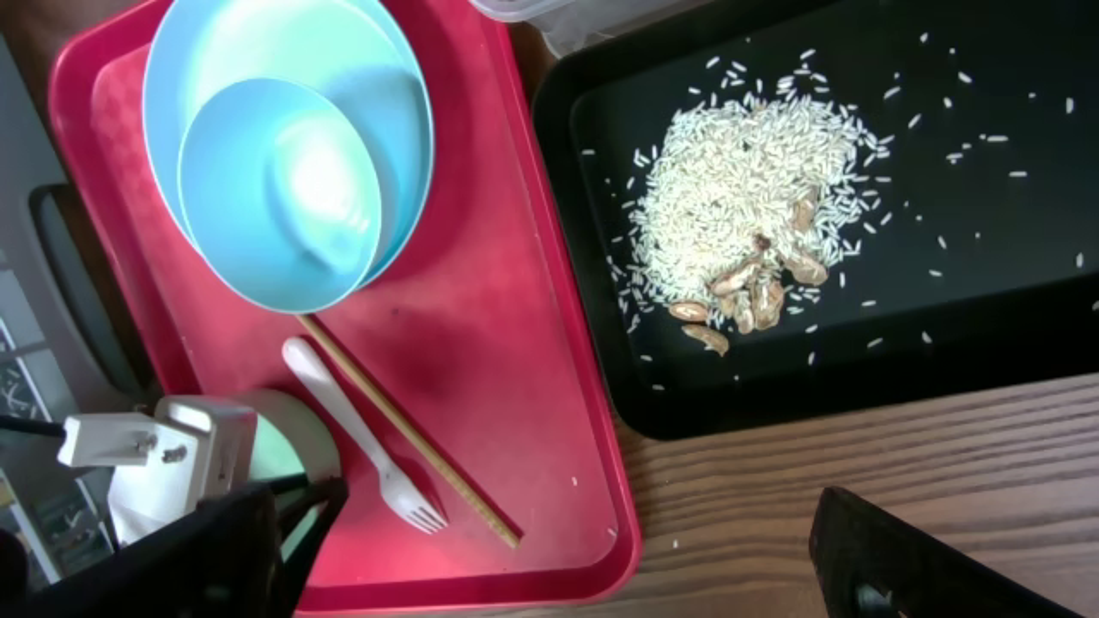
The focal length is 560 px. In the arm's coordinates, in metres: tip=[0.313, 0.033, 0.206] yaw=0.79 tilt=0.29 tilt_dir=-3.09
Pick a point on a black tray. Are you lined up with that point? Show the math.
Black tray: pixel (1008, 320)
Going straight down, the gripper lands at: (633, 283)
Gap right in the image ≈ 0.177 m
Gap up in the image ≈ -0.008 m
Image right, in the arm's axes = (cos(yaw), sin(yaw)) = (cos(0.79), sin(0.79)) = (0.704, 0.710)
Image up, in the arm's axes = (-sin(yaw), cos(yaw)) = (-0.710, 0.704)
Move = gap right × image right + gap up × image up = 0.177 × (0.704, 0.710) + (-0.008) × (-0.710, 0.704) = (0.130, 0.120) m
Goal = tip + move = (0.313, 0.033) + (0.130, 0.120) = (0.443, 0.153) m
Distance to move = √(0.130² + 0.120²) = 0.177 m
Lined up (within 0.02 m)? 0.177 ≥ 0.02, so no
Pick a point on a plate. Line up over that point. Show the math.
Plate: pixel (330, 43)
Going straight down, the gripper lands at: (633, 283)
Gap right in the image ≈ -0.167 m
Gap up in the image ≈ 0.125 m
Image right, in the arm's axes = (cos(yaw), sin(yaw)) = (cos(0.79), sin(0.79)) = (0.704, 0.710)
Image up, in the arm's axes = (-sin(yaw), cos(yaw)) = (-0.710, 0.704)
Move = gap right × image right + gap up × image up = -0.167 × (0.704, 0.710) + 0.125 × (-0.710, 0.704) = (-0.206, -0.031) m
Goal = tip + move = (0.313, 0.033) + (-0.206, -0.031) = (0.107, 0.002) m
Distance to move = √((-0.206)² + (-0.031)²) = 0.208 m
Lined up to begin with (within 0.02 m)? 0.208 ≥ 0.02, so no
